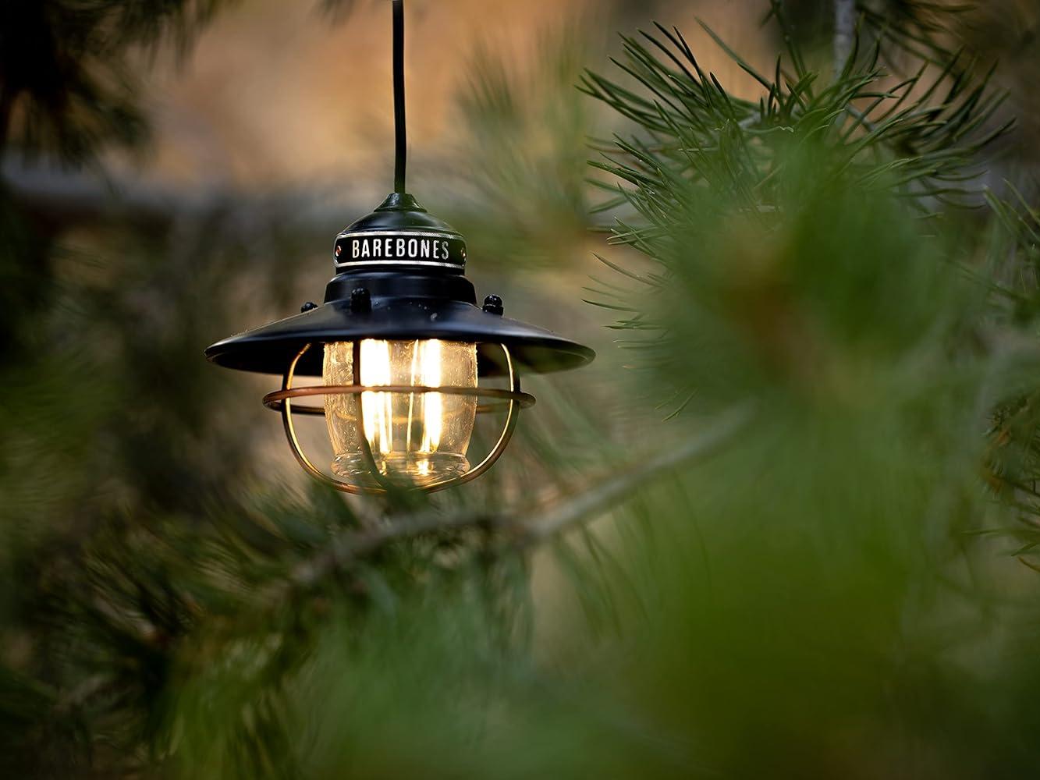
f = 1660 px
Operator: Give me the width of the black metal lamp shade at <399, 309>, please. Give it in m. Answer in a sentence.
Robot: The estimated width of the black metal lamp shade at <399, 309> is 0.201 m.
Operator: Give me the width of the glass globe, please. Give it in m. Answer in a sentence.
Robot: The estimated width of the glass globe is 0.078 m.
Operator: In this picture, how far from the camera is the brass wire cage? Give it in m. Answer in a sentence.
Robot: The depth of the brass wire cage is 0.828 m.
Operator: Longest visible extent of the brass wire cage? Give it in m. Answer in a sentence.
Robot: The span of the brass wire cage along its longest direction is 0.137 m.
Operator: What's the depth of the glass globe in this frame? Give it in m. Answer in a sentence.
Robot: From the look of it, the glass globe is 0.897 m from the camera.
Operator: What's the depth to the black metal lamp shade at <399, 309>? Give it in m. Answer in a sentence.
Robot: The range from the camera to the black metal lamp shade at <399, 309> is 0.842 m.
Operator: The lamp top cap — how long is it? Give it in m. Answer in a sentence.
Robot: Tip to tip, the lamp top cap measures about 0.069 m.
